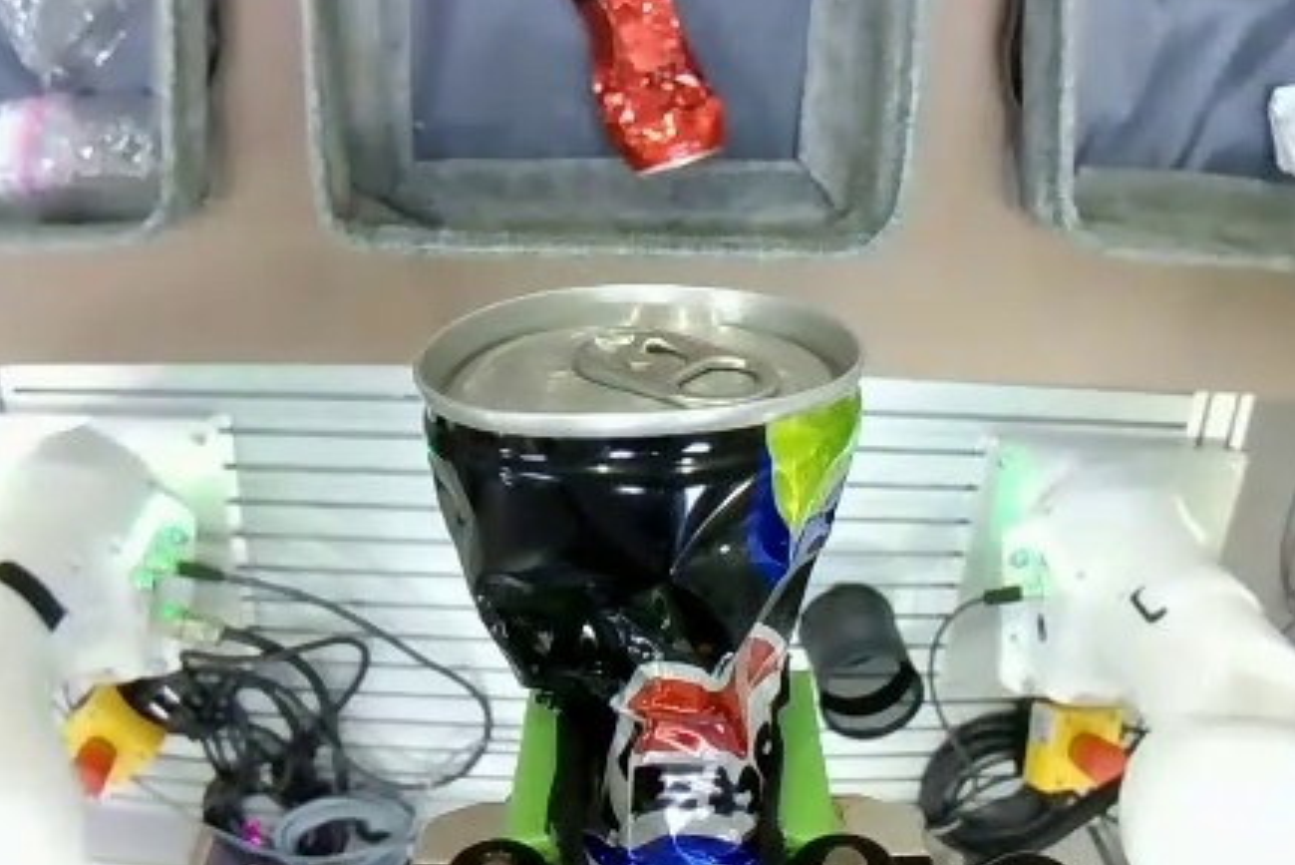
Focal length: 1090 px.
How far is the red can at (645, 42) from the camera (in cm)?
52.7
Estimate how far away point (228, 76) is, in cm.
54.1
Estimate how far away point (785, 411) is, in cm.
11.0
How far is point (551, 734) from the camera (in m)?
0.128
